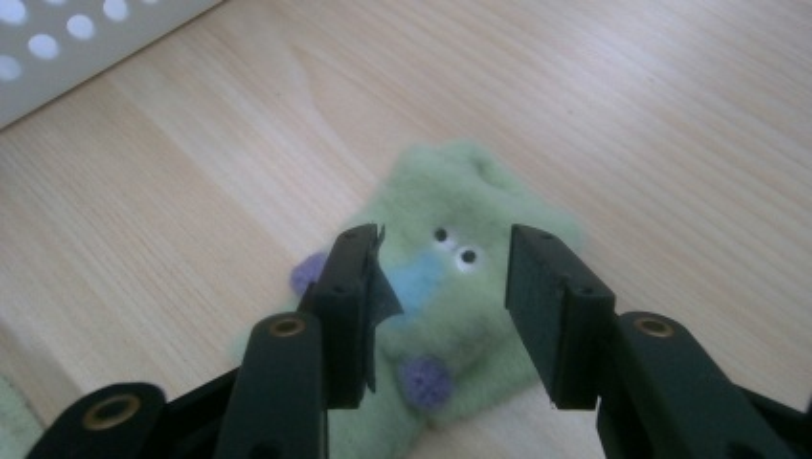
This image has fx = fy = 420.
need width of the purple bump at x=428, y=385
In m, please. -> 0.015m.
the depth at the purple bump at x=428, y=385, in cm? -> 12.8cm.
